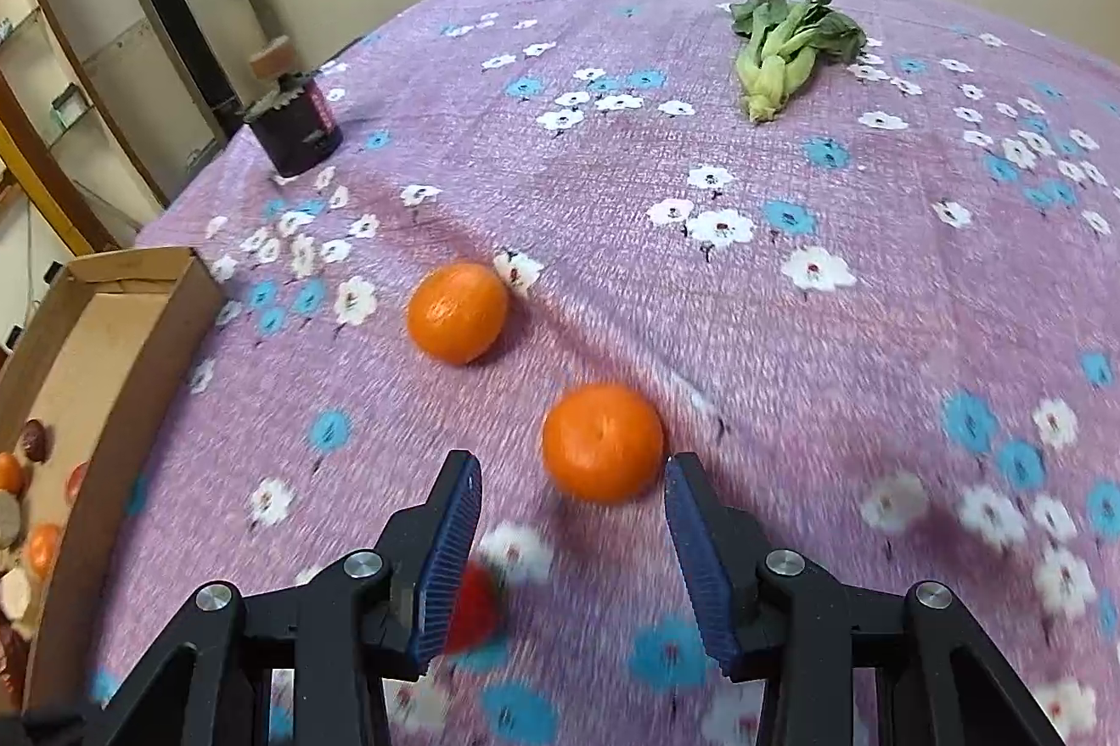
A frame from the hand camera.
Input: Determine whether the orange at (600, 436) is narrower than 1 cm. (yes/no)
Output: No
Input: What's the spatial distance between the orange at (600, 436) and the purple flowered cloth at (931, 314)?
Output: Roughly 12.8 cm in a straight line.
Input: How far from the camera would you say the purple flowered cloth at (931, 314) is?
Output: About 15.6 cm from the camera.
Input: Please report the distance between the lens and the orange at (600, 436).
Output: It's 13.4 cm away.
